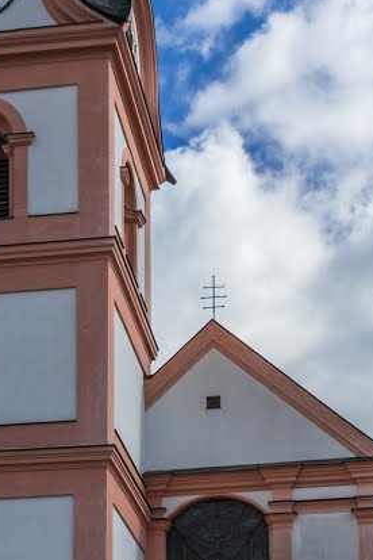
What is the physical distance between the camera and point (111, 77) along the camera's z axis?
4207cm

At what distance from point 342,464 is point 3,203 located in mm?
10067

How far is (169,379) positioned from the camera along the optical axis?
147 feet

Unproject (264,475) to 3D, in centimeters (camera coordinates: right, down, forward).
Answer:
(184, 463, 4316)

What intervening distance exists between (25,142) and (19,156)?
331 millimetres

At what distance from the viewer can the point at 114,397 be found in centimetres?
4024

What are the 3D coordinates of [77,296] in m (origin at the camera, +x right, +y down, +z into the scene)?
(-2.40, 0.37, 40.26)

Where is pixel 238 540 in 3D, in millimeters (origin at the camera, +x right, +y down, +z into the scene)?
(1237, 6180, 43207)

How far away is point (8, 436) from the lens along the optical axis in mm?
39374

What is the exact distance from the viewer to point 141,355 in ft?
148

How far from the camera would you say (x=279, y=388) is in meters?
44.5

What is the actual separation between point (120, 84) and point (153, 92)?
642 cm

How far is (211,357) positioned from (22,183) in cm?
701

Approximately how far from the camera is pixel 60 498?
127 ft

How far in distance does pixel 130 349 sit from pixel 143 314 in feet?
6.66

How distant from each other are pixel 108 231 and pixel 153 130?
25.7ft

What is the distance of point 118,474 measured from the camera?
3976cm

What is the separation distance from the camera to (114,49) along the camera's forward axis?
41897mm
